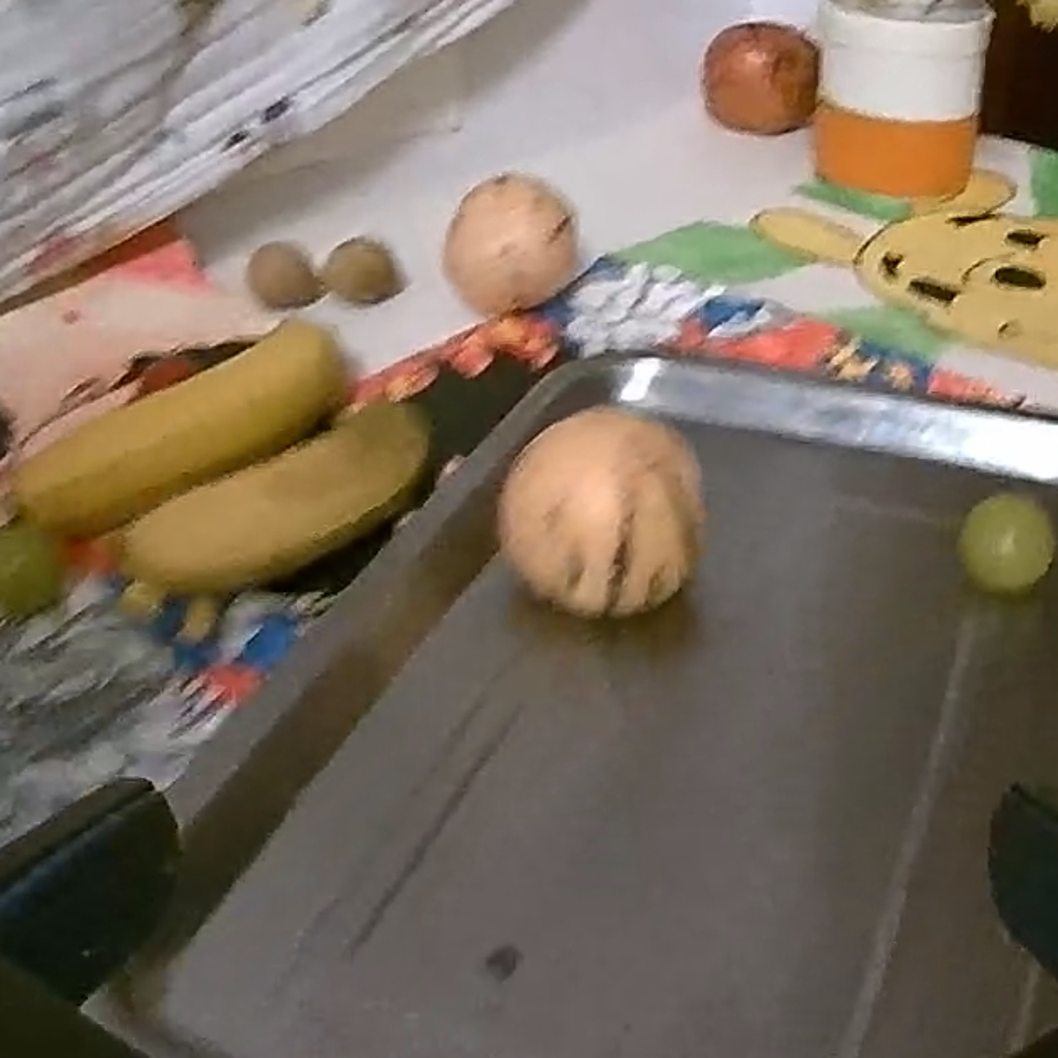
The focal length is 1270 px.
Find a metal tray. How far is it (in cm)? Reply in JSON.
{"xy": [738, 810], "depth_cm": 27.8}
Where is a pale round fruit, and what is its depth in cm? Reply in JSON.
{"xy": [603, 515], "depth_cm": 31.6}
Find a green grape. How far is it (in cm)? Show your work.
Location: (1008, 544)
Edge pixels: (1007, 493), (1007, 598)
Apparent size = 598 − 493 = 105 px
True size ≈ 2.9 cm
Depth = focal length × true size ÷ apparent size = 1270 × 2.9 ÷ 105 = 35.1 cm
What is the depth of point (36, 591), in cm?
33.0
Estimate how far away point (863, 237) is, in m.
0.558
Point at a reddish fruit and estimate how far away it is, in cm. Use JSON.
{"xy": [758, 76], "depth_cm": 64.1}
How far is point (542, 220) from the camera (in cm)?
46.3
